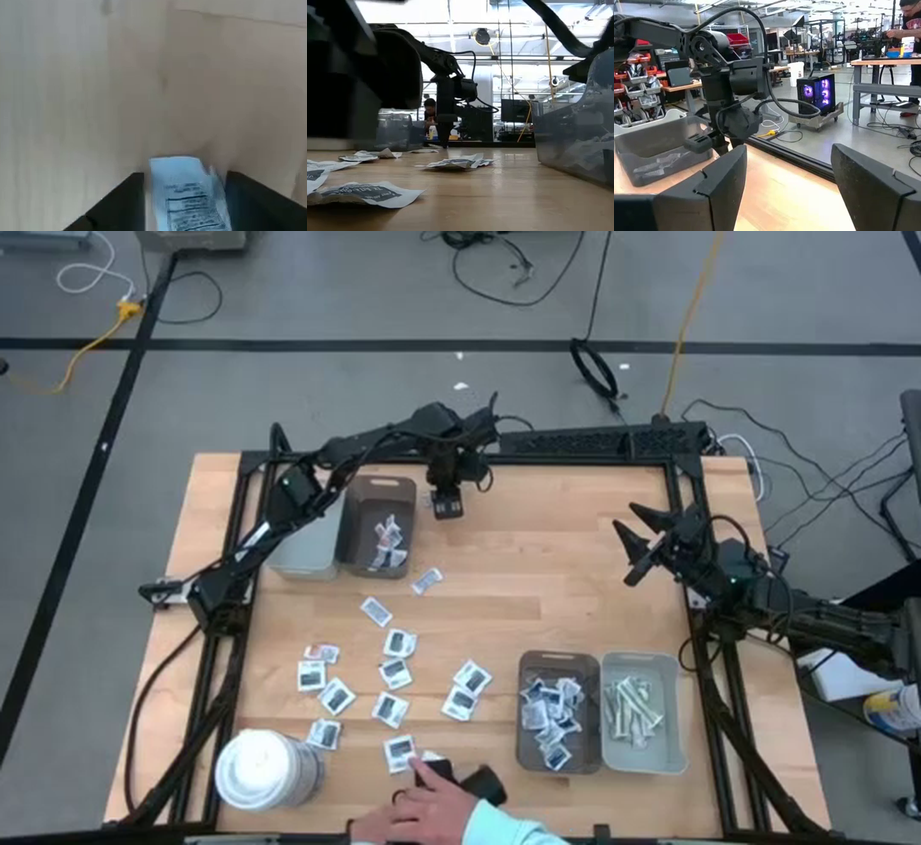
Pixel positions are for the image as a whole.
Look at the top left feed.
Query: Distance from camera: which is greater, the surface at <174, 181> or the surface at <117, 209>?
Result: The surface at <174, 181>
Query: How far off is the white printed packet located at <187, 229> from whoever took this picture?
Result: About 9.9 centimeters
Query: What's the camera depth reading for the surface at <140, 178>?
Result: About 10.0 centimeters
